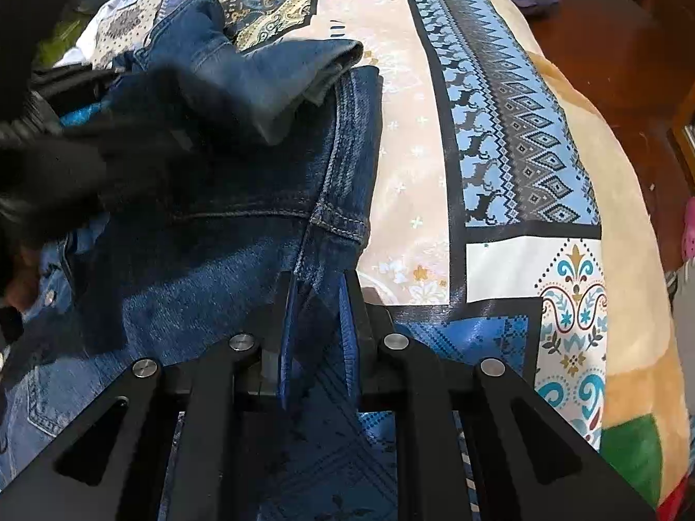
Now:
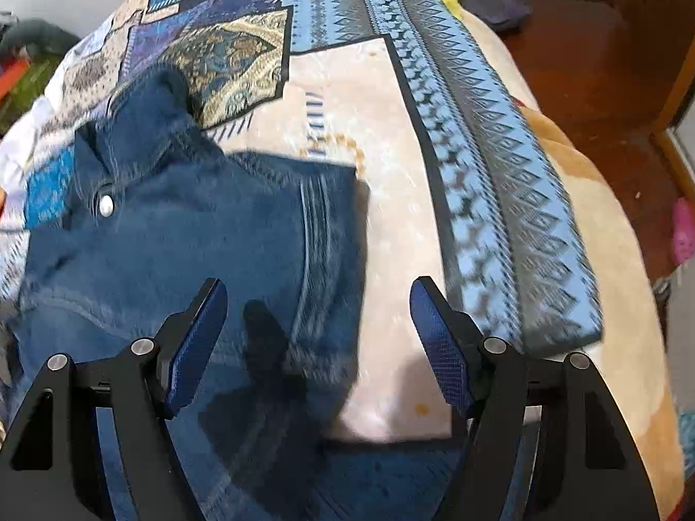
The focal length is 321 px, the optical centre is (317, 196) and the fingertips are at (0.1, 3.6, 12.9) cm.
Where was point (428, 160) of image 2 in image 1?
[433, 65]
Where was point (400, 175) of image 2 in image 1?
[407, 75]
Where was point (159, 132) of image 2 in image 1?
[196, 50]
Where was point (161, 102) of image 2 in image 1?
[200, 26]
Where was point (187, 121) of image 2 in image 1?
[223, 40]
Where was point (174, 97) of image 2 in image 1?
[212, 22]
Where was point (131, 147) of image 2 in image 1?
[170, 62]
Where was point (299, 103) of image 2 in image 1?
[324, 28]
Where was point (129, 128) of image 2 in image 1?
[168, 49]
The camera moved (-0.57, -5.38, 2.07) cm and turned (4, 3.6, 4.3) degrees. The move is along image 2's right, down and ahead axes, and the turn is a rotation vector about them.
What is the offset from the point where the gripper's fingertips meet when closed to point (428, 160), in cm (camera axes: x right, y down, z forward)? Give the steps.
In image 1: (433, 65)
Lens distortion: too large to triangulate
Depth by eye ~ 16.7 cm
Right of the camera ~ 6.1 cm
Down from the camera ~ -2.0 cm
From the fingertips = (right, down, depth) - fingertips = (6.1, -2.0, 16.7) - (0.1, 3.6, 12.9) = (6.0, -5.6, 3.8) cm
Would the fingertips close on that exact spot? no
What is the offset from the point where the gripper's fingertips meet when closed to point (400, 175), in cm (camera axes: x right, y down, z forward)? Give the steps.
In image 1: (407, 75)
Lens distortion: too large to triangulate
Depth by eye ~ 16.7 cm
Right of the camera = (x - centre x) * depth / focal length = (400 - 317) * 16.7 / 321 = 4.3 cm
Down from the camera = (y - centre y) * depth / focal length = (175 - 196) * 16.7 / 321 = -1.1 cm
From the fingertips = (right, down, depth) - fingertips = (4.3, -1.1, 16.7) - (0.1, 3.6, 12.9) = (4.2, -4.7, 3.8) cm
Would the fingertips close on that exact spot? no
